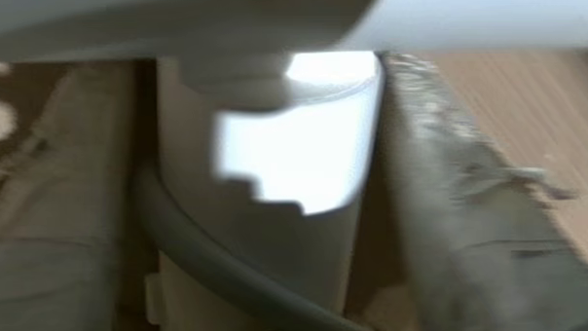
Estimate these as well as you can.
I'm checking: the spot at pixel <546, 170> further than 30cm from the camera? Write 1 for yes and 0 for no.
0
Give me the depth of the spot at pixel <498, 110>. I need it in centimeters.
15.7cm
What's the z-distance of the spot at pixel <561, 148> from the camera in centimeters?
16.8cm
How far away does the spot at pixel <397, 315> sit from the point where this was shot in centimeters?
17.6cm
